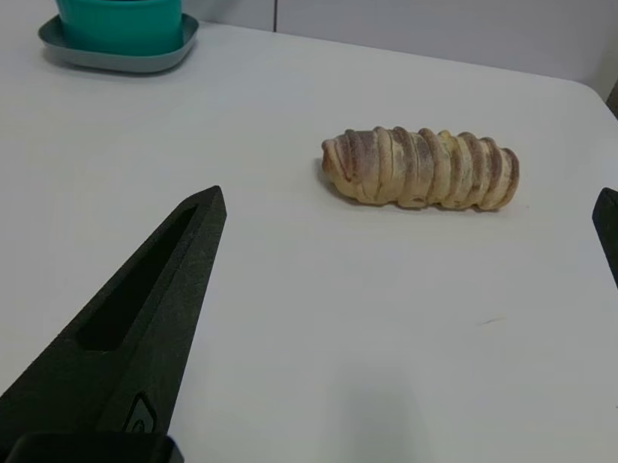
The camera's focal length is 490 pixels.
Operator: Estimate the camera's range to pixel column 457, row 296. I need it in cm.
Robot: 29.7 cm
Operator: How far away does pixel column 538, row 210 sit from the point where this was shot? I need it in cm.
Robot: 36.9 cm
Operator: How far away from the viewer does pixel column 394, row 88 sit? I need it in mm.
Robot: 505 mm
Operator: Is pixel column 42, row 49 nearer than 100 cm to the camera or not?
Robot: yes
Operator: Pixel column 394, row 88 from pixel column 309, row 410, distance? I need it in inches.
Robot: 14.5 in
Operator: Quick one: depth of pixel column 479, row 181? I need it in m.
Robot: 0.342 m
